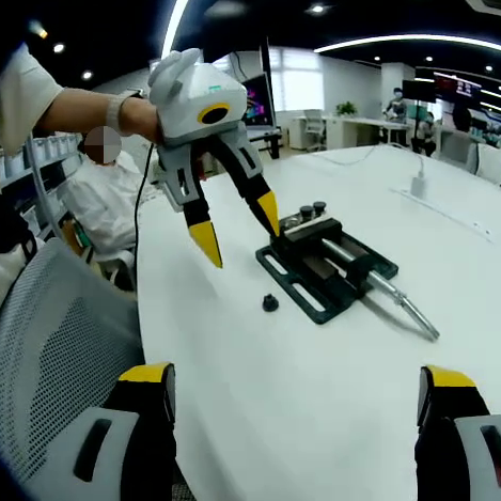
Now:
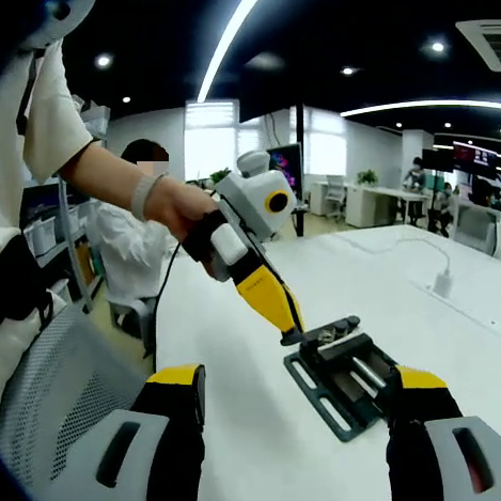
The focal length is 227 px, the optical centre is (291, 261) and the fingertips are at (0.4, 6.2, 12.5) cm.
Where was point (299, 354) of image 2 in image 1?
[271, 246]
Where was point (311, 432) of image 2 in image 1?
[285, 319]
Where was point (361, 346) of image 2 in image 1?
[330, 229]
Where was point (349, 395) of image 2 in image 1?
[320, 274]
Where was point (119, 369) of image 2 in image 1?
[101, 291]
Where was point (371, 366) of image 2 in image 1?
[341, 246]
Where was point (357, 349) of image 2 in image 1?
[325, 232]
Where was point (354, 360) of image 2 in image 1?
[323, 241]
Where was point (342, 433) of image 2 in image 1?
[316, 314]
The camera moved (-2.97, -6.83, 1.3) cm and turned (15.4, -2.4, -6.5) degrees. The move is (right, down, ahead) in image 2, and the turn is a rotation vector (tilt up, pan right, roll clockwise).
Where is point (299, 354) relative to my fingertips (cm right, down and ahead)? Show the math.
Same point in image 1: (271, 246)
Lens distortion: too large to triangulate
Depth ≈ 30.7 cm
Right of the camera ≈ 1.2 cm
Down from the camera ≈ 13.3 cm
From the fingertips = (right, down, depth) - fingertips = (1.2, 13.3, 30.7) - (0.4, 6.2, 12.5) = (0.8, 7.1, 18.2) cm
Between the fingers? no
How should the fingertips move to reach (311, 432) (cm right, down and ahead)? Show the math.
Same point in image 1: (285, 319)
Lens distortion: too large to triangulate
Depth ≈ 19.7 cm
Right of the camera ≈ 2.2 cm
Down from the camera ≈ 18.7 cm
From the fingertips = (right, down, depth) - fingertips = (2.2, 18.7, 19.7) - (0.4, 6.2, 12.5) = (1.8, 12.5, 7.2) cm
Between the fingers? no
